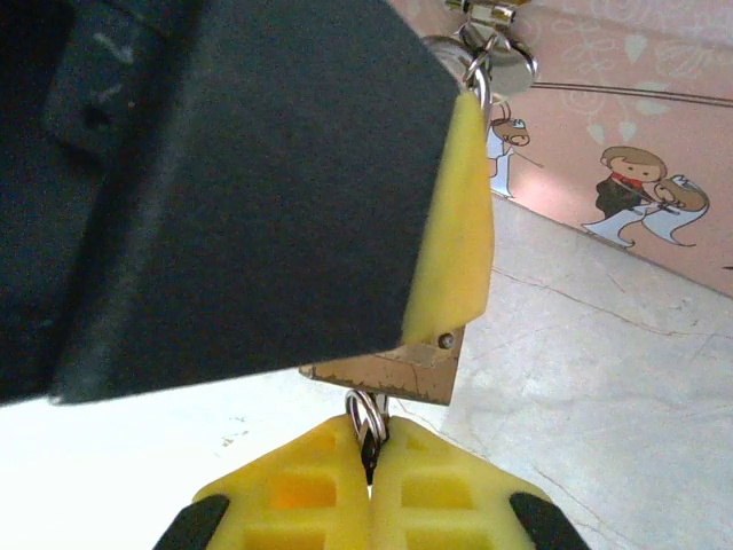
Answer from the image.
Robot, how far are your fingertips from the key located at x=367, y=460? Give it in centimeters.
Roughly 1.8 centimeters

